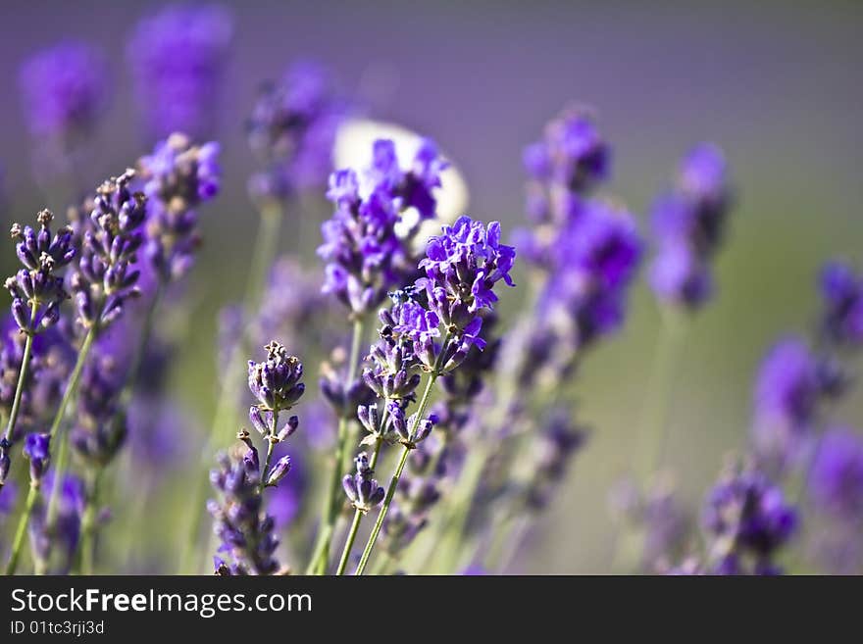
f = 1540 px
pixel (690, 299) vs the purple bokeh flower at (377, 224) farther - Pixel (690, 299).
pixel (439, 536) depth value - 39 centimetres.
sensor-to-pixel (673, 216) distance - 49 centimetres.
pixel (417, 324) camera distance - 30 centimetres.
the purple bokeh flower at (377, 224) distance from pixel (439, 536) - 10 centimetres.
